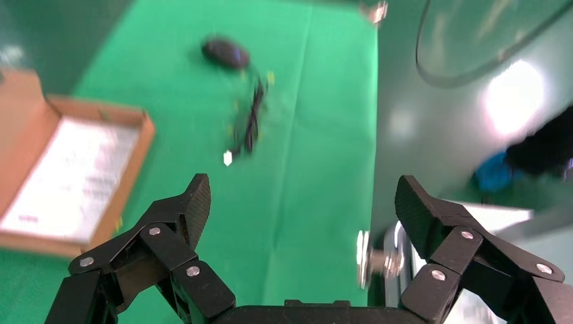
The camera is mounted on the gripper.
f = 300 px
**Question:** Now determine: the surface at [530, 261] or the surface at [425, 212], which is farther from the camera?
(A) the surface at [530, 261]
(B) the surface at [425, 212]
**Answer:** B

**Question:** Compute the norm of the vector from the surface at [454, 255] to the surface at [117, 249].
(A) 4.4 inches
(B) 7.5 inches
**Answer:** A

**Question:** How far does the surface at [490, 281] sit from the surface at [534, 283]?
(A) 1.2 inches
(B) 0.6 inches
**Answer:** B

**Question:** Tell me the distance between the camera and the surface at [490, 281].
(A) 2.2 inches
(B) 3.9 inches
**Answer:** B

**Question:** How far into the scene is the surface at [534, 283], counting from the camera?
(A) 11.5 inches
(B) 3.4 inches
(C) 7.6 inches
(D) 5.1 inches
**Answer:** B

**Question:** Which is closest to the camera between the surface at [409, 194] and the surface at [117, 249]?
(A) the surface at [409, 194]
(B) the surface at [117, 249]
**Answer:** B

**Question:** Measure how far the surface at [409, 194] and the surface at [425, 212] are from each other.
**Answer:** 0.7 inches

